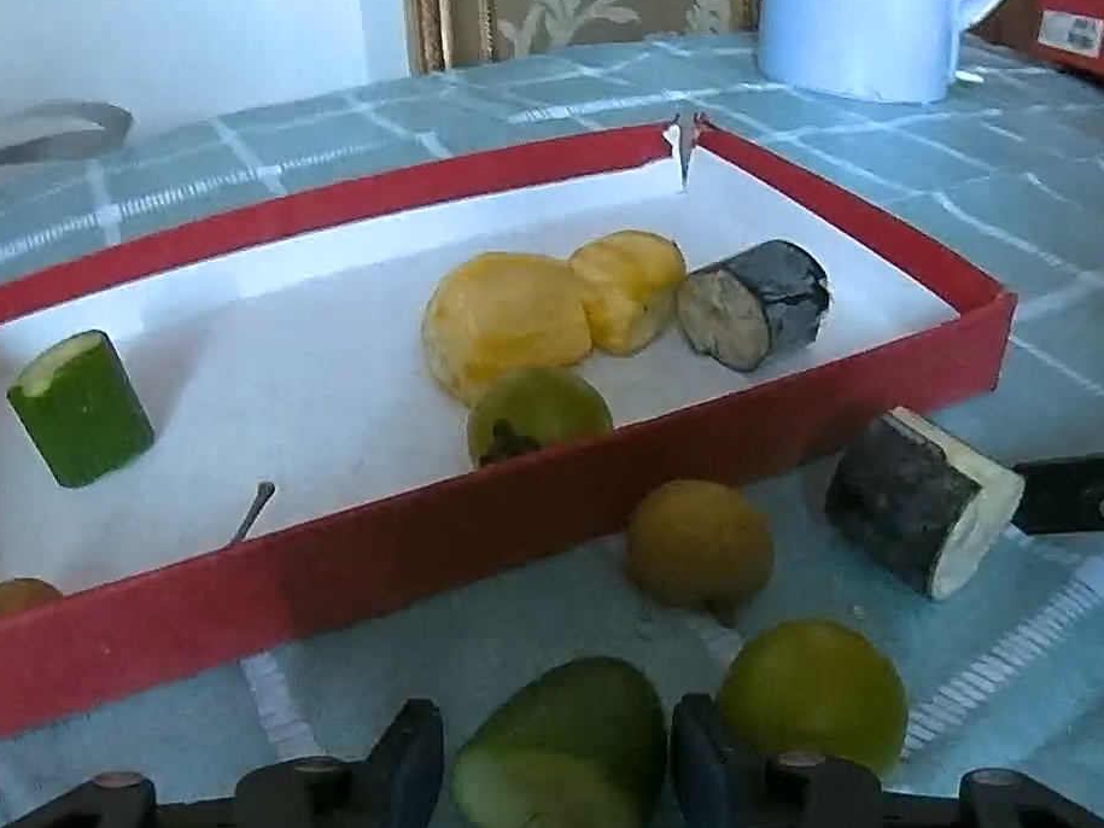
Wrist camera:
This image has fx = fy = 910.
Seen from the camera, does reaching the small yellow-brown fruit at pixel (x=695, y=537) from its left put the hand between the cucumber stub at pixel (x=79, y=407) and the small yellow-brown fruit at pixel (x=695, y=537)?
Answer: Yes.
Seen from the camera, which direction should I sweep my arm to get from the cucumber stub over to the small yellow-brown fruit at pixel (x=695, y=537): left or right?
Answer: Right.
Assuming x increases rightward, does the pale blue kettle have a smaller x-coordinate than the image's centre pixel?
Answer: No.
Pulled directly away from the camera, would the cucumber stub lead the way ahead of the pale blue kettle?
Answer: No.
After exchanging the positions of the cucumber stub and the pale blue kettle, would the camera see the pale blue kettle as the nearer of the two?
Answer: Yes.
